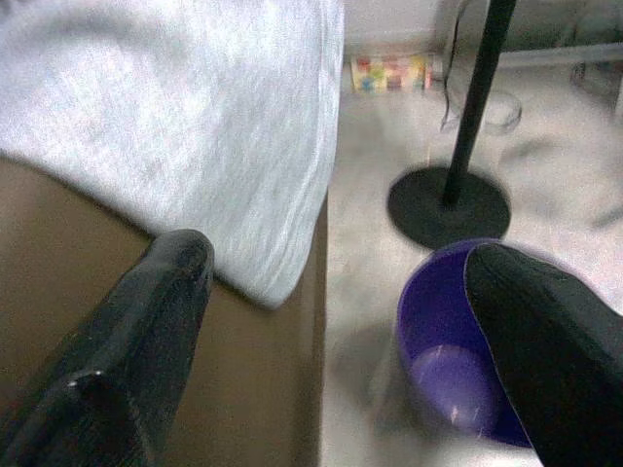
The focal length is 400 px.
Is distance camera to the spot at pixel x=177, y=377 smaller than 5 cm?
nope

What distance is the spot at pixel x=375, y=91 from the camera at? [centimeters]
approx. 122.7 cm

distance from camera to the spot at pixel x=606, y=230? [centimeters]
approx. 89.2 cm

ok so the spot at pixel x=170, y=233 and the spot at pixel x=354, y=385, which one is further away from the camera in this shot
the spot at pixel x=354, y=385

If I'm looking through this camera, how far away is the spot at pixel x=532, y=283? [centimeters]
approx. 7.5 cm

